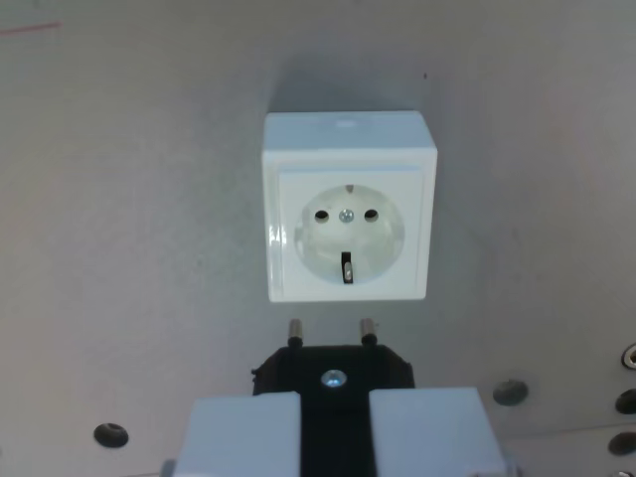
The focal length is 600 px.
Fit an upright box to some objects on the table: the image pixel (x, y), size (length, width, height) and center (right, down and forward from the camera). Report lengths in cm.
1. white power socket: [349, 196]; [6.0, 5.9, 5.1]; [1.1, -1.5, 23.6] cm

